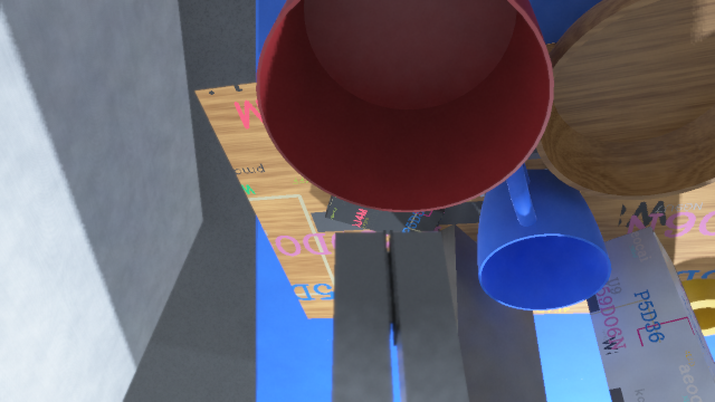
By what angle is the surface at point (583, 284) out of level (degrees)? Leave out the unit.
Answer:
89
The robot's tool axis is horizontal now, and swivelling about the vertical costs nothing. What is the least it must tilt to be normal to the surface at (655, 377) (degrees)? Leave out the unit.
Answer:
0
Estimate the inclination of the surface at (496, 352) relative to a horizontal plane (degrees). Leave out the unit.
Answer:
90
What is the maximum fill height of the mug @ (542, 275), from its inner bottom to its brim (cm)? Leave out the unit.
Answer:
5.8
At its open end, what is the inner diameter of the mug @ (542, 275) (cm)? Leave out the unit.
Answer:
7.2
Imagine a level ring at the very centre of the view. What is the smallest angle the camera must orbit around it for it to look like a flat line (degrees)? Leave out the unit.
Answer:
45
